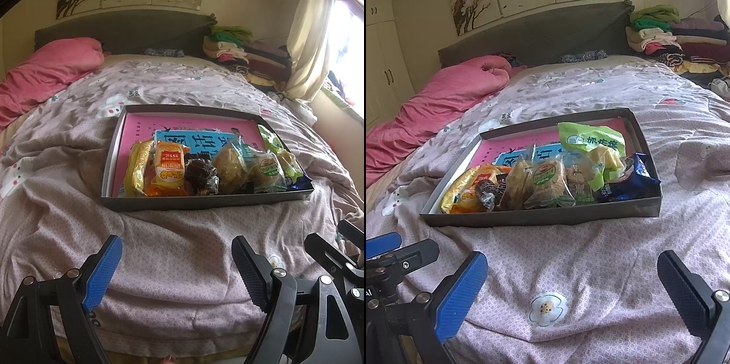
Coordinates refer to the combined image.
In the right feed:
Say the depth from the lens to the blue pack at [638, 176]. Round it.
about 7 inches
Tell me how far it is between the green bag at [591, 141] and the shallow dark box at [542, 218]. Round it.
about 4 inches
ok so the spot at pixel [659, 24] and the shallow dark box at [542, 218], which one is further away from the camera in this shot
the spot at pixel [659, 24]
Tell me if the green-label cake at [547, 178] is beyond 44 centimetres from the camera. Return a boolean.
false
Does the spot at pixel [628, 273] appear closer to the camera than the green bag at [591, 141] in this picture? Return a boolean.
true
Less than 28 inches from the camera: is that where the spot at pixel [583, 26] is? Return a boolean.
false
